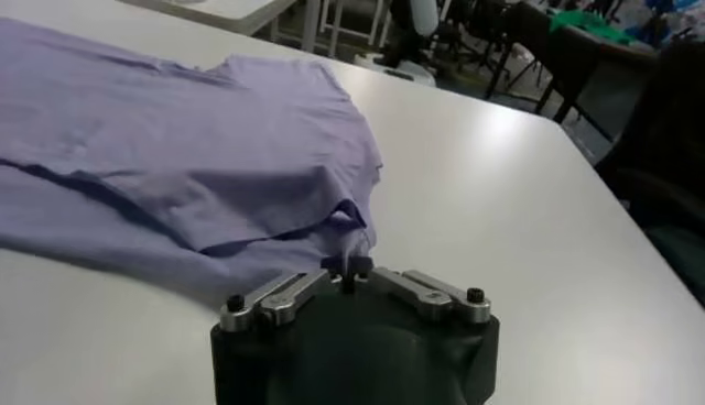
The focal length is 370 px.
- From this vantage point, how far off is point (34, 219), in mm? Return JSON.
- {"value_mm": 239}
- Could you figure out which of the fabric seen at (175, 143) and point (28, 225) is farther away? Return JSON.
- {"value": "fabric seen at (175, 143)"}
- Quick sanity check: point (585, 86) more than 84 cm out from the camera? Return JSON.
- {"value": true}
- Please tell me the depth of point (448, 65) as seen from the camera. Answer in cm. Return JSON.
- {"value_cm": 352.2}
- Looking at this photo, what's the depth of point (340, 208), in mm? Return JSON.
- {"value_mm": 292}
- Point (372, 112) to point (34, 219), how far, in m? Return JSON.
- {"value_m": 0.369}
